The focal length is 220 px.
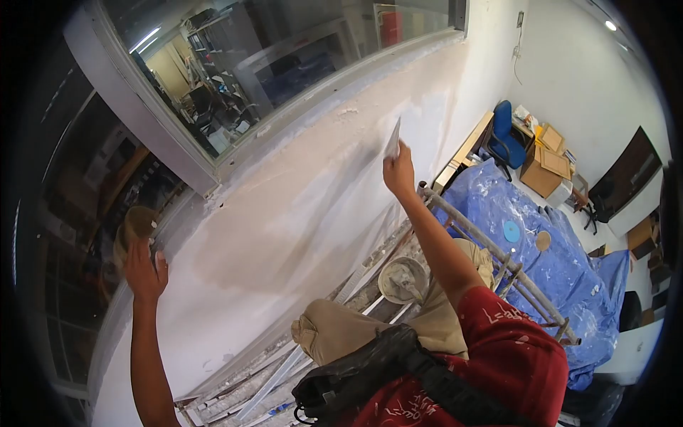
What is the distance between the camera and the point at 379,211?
1.008 m

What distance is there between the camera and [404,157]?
19.00 inches

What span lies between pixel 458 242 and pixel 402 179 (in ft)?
0.860

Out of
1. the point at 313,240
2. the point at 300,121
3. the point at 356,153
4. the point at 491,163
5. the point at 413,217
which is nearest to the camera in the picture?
the point at 300,121

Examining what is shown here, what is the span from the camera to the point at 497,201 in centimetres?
131.0

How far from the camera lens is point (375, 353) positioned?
300 mm

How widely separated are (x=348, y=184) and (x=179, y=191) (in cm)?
47.2

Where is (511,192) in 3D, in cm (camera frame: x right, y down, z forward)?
(135.7, -18.7, 139.2)

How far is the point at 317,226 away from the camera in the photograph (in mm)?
661

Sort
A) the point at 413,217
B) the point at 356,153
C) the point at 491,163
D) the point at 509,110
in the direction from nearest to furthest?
the point at 413,217 → the point at 356,153 → the point at 491,163 → the point at 509,110

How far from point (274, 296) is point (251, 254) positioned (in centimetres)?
32.2

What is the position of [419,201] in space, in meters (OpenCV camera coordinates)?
(0.166, -0.031, 0.463)

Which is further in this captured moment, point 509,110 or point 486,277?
point 509,110

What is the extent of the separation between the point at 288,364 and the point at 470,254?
75.3 cm

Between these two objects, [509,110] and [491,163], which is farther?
[509,110]

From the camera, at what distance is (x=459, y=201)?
1293 mm

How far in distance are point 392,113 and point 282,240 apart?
1.556 ft

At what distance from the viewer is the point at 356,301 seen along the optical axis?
0.781 metres

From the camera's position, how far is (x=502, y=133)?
223.2 centimetres

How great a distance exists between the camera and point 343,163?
1.846 ft

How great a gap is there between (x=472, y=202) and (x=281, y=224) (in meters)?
1.228

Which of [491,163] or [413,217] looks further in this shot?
[491,163]

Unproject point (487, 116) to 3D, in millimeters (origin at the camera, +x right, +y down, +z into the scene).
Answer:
(1652, -1137, 1941)
